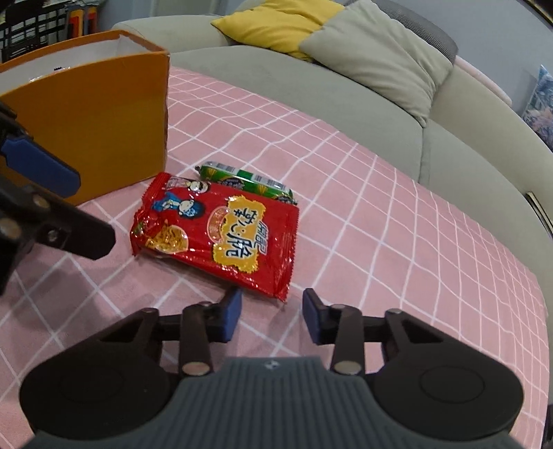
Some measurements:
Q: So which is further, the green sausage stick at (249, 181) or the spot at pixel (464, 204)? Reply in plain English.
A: Looks like the spot at pixel (464, 204).
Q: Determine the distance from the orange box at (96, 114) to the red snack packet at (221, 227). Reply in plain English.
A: Straight line: 11.6 centimeters.
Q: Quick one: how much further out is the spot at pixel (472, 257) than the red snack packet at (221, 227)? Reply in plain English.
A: Around 12.1 centimeters deeper.
